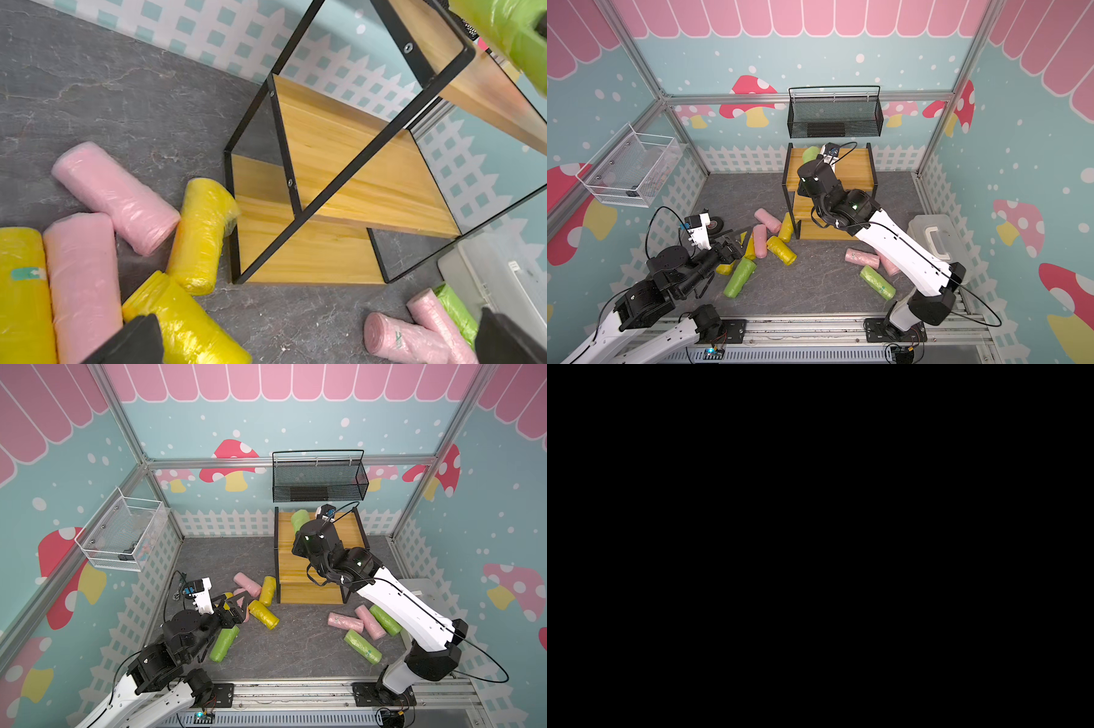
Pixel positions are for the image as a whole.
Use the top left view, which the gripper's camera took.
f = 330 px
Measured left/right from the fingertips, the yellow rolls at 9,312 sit 9.3 inches to the left.
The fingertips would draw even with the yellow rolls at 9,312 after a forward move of 4.4 inches.
